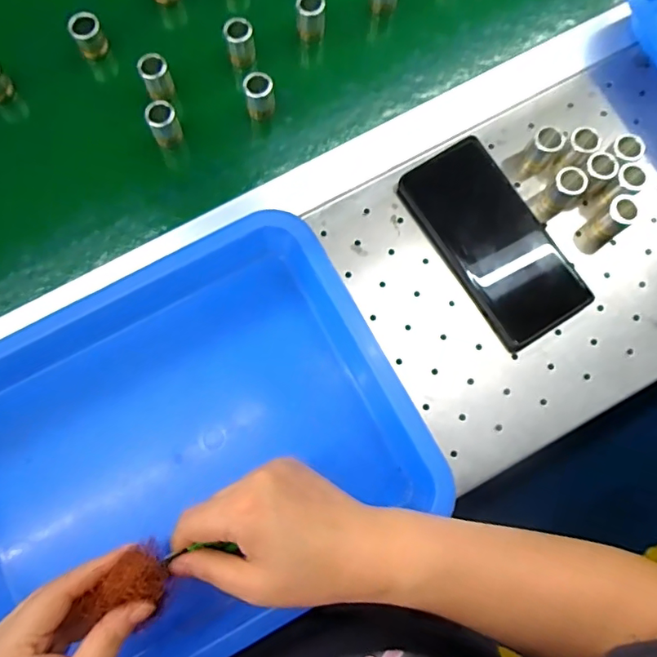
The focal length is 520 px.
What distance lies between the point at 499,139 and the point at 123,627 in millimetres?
441

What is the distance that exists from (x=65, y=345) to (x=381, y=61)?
35.6 centimetres

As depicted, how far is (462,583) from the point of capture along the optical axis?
272mm

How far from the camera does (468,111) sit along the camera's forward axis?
1.461ft

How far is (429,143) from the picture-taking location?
1.426 feet

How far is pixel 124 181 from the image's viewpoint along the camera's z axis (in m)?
0.45

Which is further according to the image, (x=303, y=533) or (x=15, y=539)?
(x=15, y=539)

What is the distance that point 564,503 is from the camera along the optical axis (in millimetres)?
1012

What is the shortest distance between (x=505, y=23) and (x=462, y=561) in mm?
449

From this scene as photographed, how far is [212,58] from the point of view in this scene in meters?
0.49

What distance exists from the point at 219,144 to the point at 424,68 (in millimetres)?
189

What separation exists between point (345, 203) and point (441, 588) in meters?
0.29

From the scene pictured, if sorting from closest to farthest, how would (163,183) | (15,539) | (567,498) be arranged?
(15,539)
(163,183)
(567,498)

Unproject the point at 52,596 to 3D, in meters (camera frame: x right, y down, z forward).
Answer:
(-0.144, 0.140, 0.257)

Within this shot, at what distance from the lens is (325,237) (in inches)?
16.35

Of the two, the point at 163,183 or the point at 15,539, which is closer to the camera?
the point at 15,539

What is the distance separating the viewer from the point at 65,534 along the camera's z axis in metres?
0.40

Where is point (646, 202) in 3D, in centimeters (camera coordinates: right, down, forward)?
(25.5, -10.0, 43.1)

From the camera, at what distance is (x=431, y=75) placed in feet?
1.52

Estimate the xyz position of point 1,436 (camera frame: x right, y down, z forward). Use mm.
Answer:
(-246, 81, 375)

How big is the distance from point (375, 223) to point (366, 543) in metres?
0.25

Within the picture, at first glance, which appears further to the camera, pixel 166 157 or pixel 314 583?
pixel 166 157

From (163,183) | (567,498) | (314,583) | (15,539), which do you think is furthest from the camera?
(567,498)
